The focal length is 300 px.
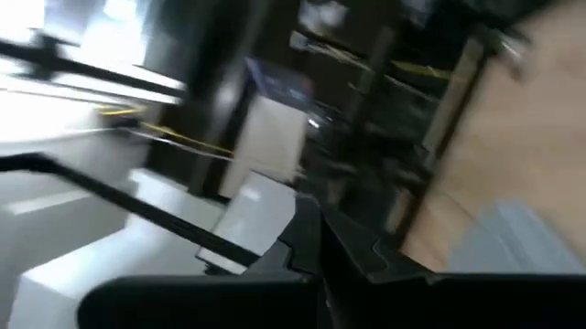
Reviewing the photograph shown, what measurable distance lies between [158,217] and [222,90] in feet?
9.215

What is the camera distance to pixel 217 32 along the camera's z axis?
130.12 inches

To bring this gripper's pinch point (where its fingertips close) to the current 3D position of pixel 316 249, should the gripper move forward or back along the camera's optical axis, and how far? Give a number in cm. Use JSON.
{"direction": "back", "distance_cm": 3.9}

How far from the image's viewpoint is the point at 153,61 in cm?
331.7

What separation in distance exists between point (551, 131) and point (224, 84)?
11.007ft

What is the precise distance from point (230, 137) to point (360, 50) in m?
1.858

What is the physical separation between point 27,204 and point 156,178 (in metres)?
1.408

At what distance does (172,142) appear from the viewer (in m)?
3.696

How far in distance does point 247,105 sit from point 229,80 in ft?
1.131

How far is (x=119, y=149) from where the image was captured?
3.420 meters

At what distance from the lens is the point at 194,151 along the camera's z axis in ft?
12.028

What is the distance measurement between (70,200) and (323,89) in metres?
2.680

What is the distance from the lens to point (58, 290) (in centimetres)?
262.3

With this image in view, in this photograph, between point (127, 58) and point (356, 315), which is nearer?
point (356, 315)

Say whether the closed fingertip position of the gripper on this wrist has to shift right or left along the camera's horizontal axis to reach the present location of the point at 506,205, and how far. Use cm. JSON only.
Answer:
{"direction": "right", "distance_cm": 23.6}

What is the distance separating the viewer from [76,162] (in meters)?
2.982

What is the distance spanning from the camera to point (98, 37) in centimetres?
234.3

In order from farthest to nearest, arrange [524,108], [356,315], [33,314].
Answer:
[33,314], [524,108], [356,315]

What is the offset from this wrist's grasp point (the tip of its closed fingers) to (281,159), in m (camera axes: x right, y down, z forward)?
(-0.136, -0.092, 3.431)

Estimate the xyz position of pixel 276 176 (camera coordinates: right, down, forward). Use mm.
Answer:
(-193, 134, 3595)

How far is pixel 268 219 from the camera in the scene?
10.495ft

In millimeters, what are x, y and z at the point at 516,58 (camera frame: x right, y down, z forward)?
(424, -204, 556)

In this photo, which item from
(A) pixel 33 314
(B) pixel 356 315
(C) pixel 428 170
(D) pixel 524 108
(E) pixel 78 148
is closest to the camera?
(B) pixel 356 315

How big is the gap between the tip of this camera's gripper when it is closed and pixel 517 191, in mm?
414

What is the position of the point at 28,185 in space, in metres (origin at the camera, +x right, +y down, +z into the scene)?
(-2.252, 0.166, 2.518)

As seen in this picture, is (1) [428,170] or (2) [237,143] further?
(2) [237,143]
